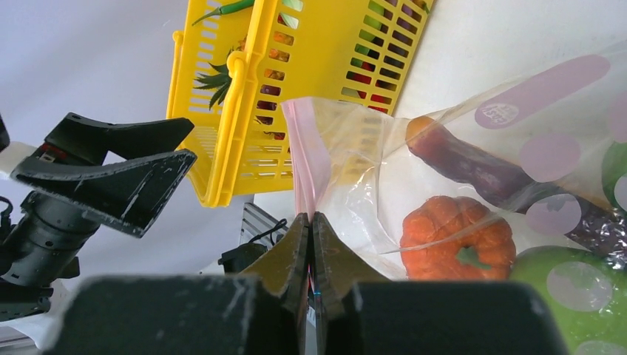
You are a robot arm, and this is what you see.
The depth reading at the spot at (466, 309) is 3.1 cm.
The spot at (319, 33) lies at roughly 31.3 cm from the camera.
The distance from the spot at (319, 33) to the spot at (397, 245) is 21.4 cm.
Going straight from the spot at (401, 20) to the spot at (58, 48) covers 59.0 cm.
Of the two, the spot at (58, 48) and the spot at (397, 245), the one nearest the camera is the spot at (397, 245).
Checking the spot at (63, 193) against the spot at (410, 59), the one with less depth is the spot at (63, 193).
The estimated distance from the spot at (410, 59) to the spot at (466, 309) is 42.6 cm.
